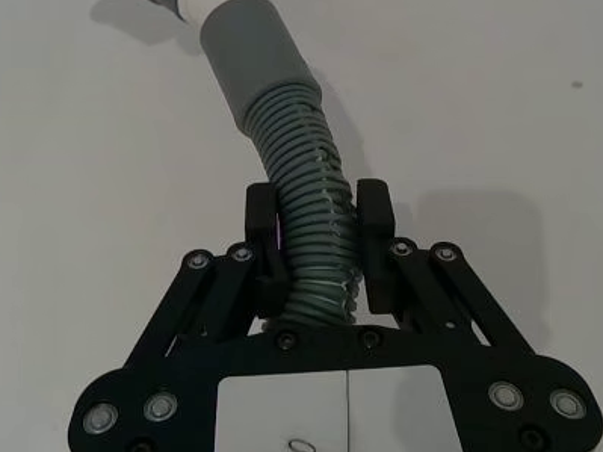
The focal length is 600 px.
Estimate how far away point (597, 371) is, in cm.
21.5
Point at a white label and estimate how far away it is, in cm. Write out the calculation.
Position in the image: (367, 436)
Edge pixels: (216, 434), (457, 434)
Span in pixels = 457 - 216 = 241 px
Physical span ≈ 4.1 cm
Depth = focal length * physical span / span in pixels = 600 * 4.1 / 241 = 10.2 cm
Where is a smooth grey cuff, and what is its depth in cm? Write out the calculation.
Position in the image: (247, 41)
Edge pixels: (216, 76), (290, 39)
Span in pixels = sqrt((290 - 216)^2 + (76 - 39)^2) = 83 px
Physical span ≈ 2.6 cm
Depth = focal length * physical span / span in pixels = 600 * 2.6 / 83 = 18.8 cm
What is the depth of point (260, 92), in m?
0.178
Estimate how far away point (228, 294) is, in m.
0.143
